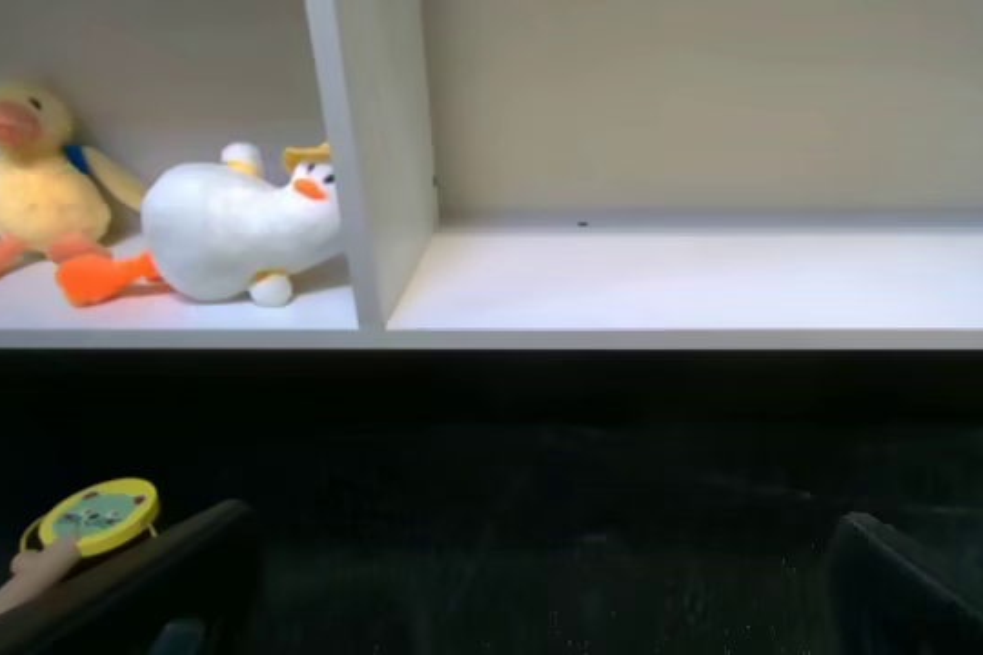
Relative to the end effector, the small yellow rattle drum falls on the left.
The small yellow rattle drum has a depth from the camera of twenty-nine centimetres.
